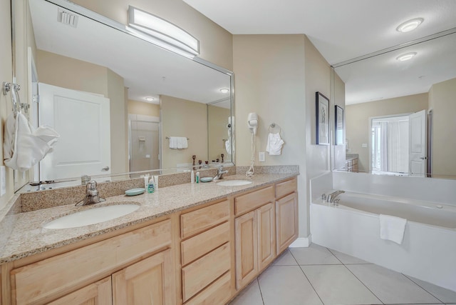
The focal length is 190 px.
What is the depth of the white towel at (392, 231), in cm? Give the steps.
Endpoints: (379, 216), (406, 222)
Actual size ≈ 27.0 cm
Size in the image = √((406 − 379)² + (222 − 216)²) = 28 px
Distance from the camera = focal length × actual size / size in the image = 190 × 27.0 / 28 = 183.2 cm
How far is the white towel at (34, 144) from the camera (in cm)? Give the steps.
Endpoints: (21, 112), (21, 170)
Actual size ≈ 25.0 cm
Size in the image = 170 − 112 = 58 px
Distance from the camera = focal length × actual size / size in the image = 190 × 25.0 / 58 = 81.9 cm
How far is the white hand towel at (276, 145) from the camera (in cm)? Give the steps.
Endpoints: (275, 133), (275, 155)
Actual size ≈ 26.0 cm
Size in the image = 155 − 133 = 22 px
Distance from the camera = focal length × actual size / size in the image = 190 × 26.0 / 22 = 224.5 cm
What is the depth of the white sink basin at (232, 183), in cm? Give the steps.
Endpoints: (217, 183), (251, 183)
Actual size ≈ 35.6 cm
Size in the image = 251 − 217 = 34 px
Distance from the camera = focal length × actual size / size in the image = 190 × 35.6 / 34 = 198.9 cm
